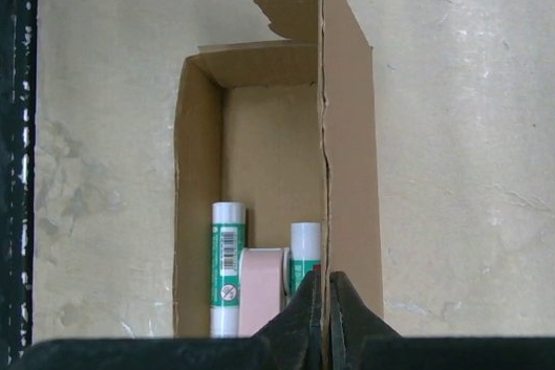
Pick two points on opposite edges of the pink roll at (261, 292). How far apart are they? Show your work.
Actual size: about 2.3 cm
Endpoints: (240, 292), (282, 292)
Size in pixels = 282 - 240 = 42 px
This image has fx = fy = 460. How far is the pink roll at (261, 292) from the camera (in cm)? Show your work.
Distance from the camera = focal length * actual size / size in pixels = 460 * 2.3 / 42 = 25.2 cm
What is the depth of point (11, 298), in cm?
28.0
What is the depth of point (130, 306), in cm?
28.0
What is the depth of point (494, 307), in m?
0.274
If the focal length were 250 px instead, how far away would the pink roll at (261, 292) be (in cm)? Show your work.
Distance from the camera = focal length * actual size / size in pixels = 250 * 2.3 / 42 = 13.7 cm
